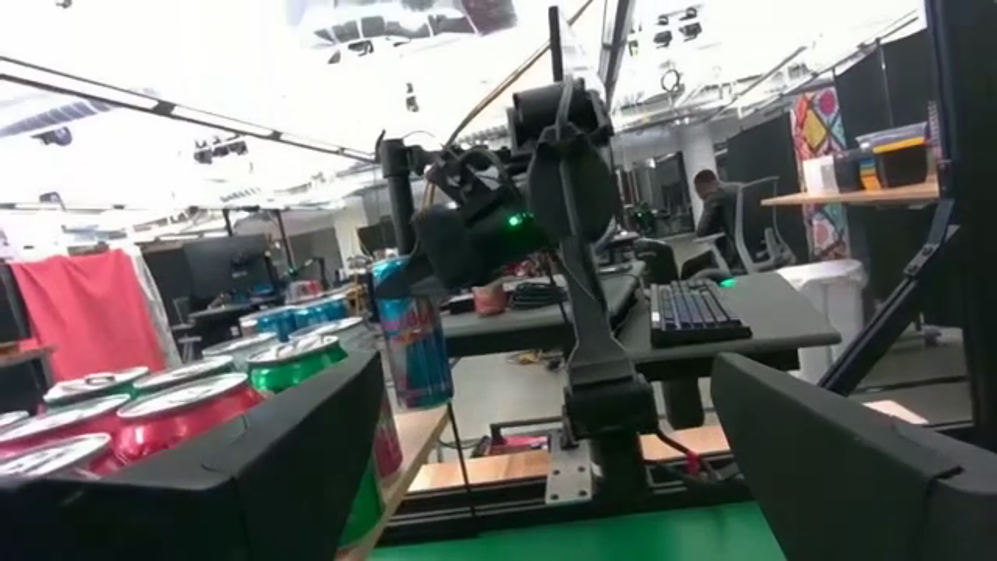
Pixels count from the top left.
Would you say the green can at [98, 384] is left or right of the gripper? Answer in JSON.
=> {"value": "left"}
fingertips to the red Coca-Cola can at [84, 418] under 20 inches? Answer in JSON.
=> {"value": true}
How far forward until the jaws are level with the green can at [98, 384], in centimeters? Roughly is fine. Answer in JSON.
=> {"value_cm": 18}
